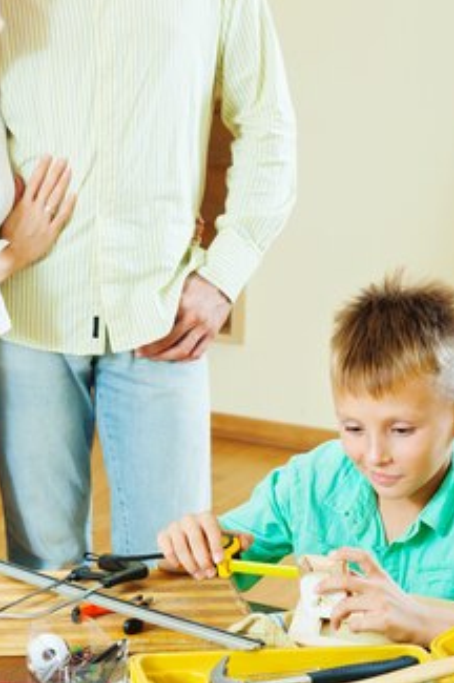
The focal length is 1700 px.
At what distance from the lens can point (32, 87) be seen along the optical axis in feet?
7.59

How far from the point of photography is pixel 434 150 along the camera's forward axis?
4.52 meters

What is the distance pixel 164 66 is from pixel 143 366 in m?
0.42

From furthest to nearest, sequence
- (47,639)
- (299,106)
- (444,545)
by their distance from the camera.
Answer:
(299,106) > (444,545) > (47,639)

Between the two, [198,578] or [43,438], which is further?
[43,438]

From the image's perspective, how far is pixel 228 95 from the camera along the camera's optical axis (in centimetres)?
246

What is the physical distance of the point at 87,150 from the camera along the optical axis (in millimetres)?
2319

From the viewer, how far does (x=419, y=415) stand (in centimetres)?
193

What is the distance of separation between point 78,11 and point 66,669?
1.04 metres

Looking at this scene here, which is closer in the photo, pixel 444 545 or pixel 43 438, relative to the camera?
pixel 444 545

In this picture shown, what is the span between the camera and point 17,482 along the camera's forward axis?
2.38m

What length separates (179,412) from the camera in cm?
238

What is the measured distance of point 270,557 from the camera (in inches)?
83.0

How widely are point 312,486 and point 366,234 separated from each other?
104 inches

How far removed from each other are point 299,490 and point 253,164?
0.60 meters

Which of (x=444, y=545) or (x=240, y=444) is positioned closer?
(x=444, y=545)

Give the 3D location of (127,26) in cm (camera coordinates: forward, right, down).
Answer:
(230, -14, -43)

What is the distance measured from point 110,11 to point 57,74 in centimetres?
11

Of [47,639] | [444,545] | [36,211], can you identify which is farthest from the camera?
[36,211]

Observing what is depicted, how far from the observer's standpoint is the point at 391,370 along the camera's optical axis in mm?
1944

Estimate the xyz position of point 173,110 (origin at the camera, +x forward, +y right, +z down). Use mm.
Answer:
(2333, -74, -318)

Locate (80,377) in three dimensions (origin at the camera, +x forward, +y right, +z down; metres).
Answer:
(2.38, -0.20, 0.05)

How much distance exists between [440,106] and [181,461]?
2.32 m
